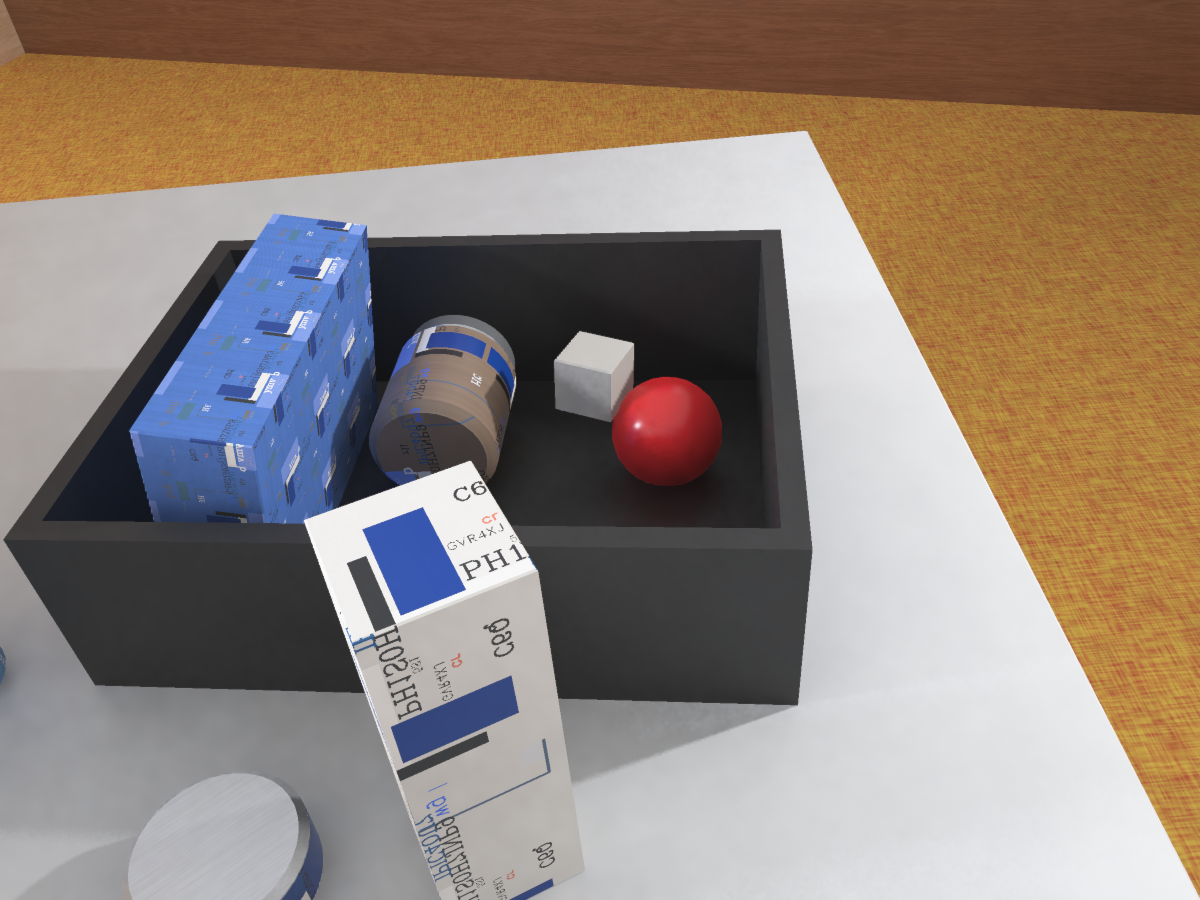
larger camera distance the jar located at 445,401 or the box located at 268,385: jar
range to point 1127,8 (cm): 291.8
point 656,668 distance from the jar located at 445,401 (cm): 21.5
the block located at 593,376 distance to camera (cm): 64.3
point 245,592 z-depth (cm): 53.1
